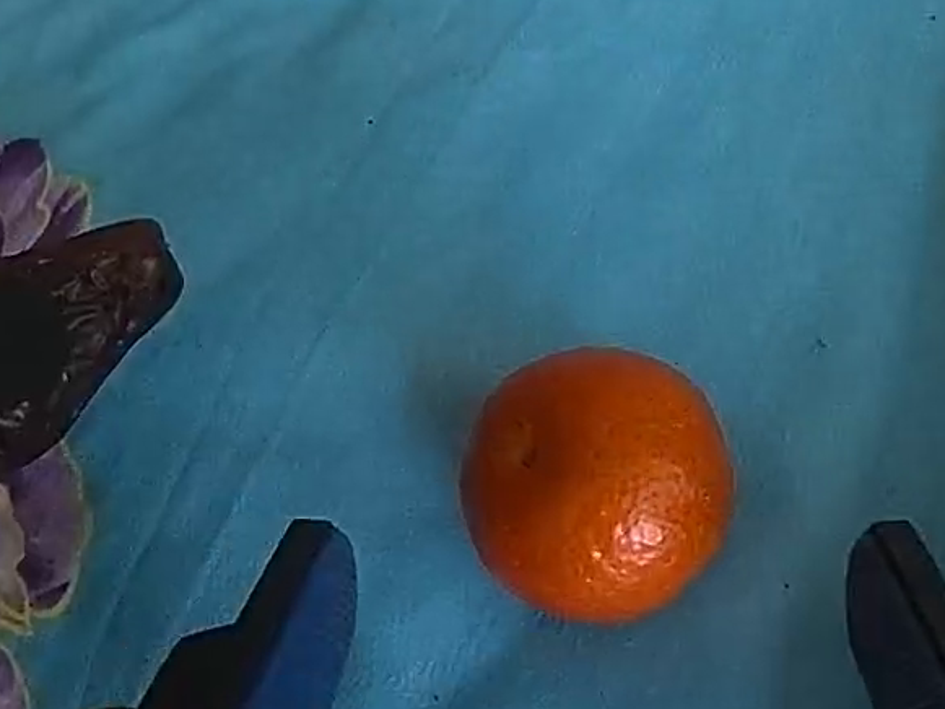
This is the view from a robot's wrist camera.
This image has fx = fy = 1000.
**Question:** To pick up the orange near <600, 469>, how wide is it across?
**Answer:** 3.7 centimetres.

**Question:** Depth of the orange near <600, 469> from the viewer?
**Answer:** 12.6 centimetres.

